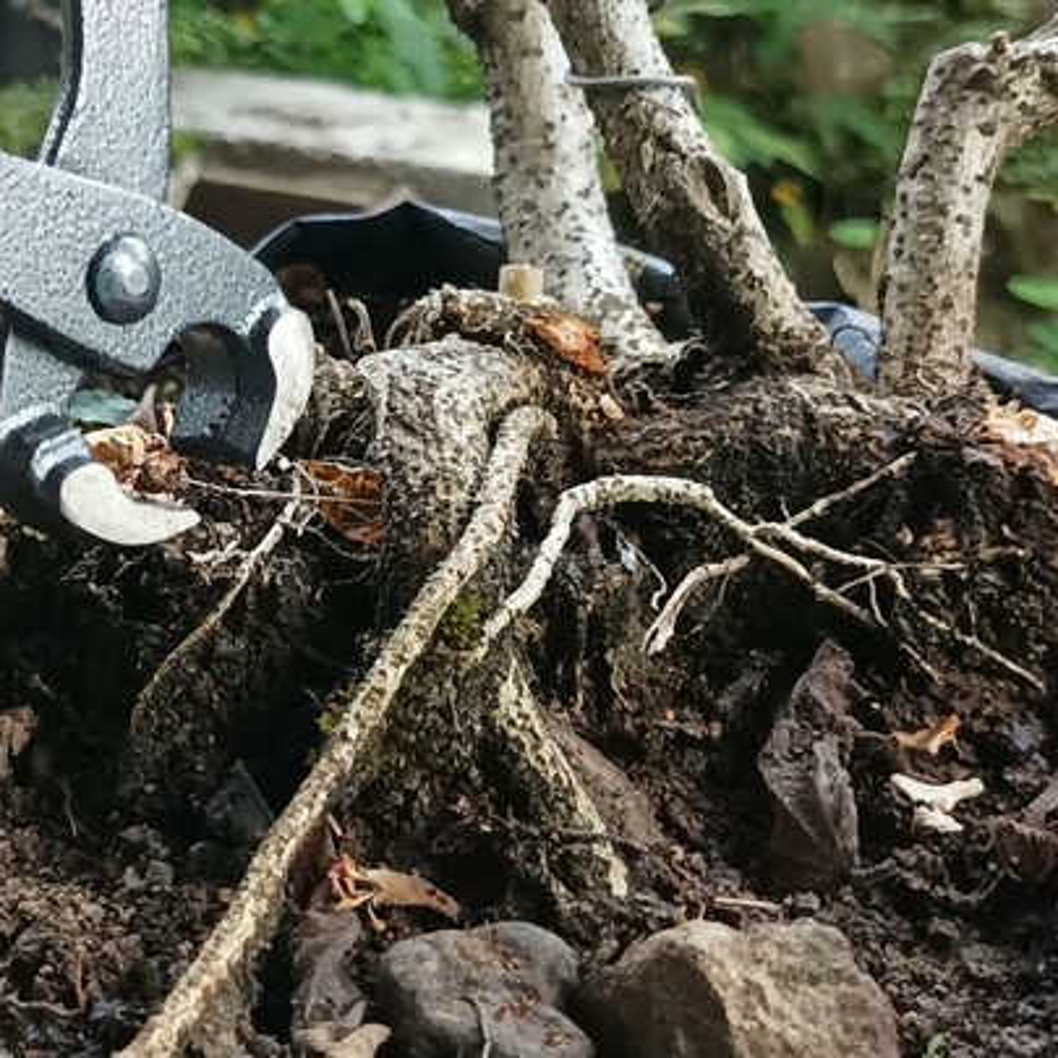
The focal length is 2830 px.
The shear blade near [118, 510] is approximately 0.8 cm in width.
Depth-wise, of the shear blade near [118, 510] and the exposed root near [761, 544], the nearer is the shear blade.
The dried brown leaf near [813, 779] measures 1.6 cm across.
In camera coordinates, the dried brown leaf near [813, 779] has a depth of 49.5 cm.
